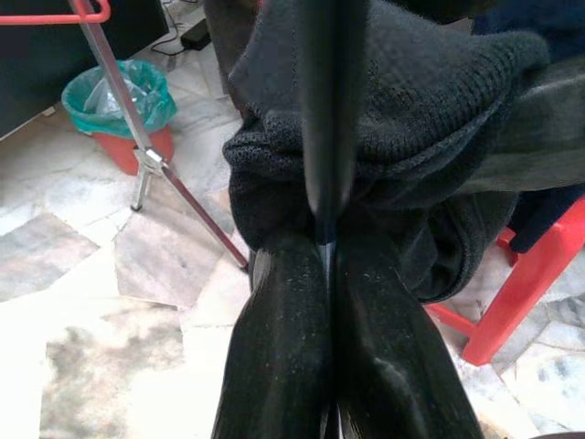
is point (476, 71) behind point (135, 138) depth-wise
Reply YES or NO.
NO.
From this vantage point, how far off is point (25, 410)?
Approx. 28.8 in.
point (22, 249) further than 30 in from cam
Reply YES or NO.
YES.
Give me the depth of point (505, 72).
Approx. 3.0 in.
